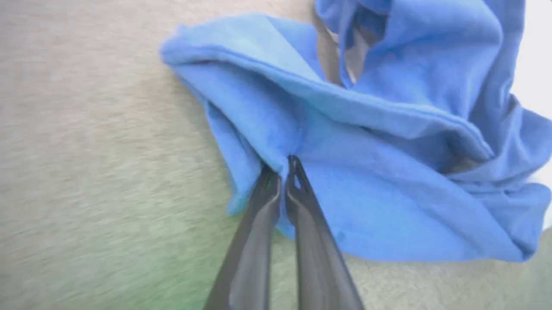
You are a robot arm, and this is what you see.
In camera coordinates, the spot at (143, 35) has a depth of 12.7 cm.
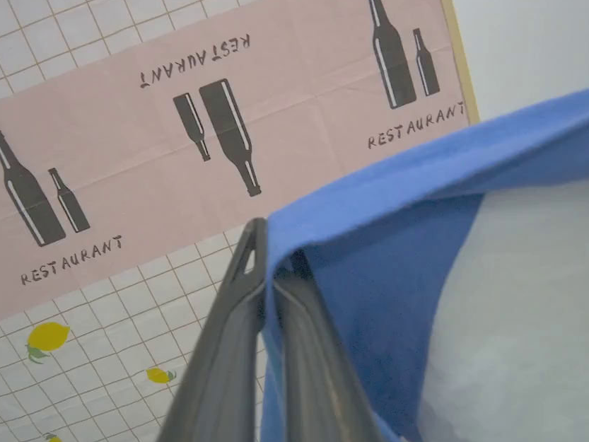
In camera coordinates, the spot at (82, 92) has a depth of 42.7 cm.
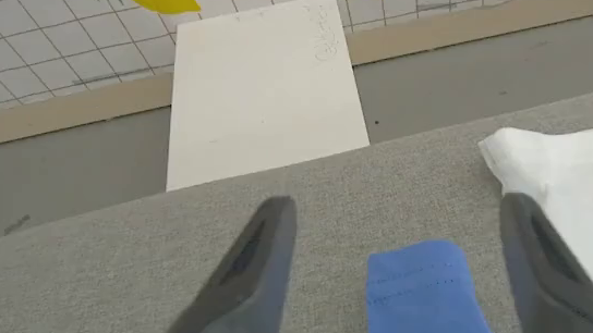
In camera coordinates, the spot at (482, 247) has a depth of 22.7 cm.
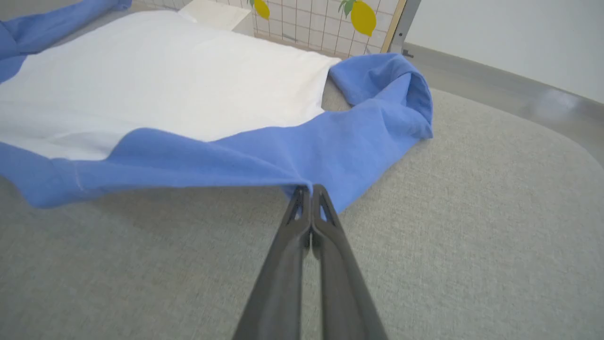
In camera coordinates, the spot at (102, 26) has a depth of 32.3 cm.
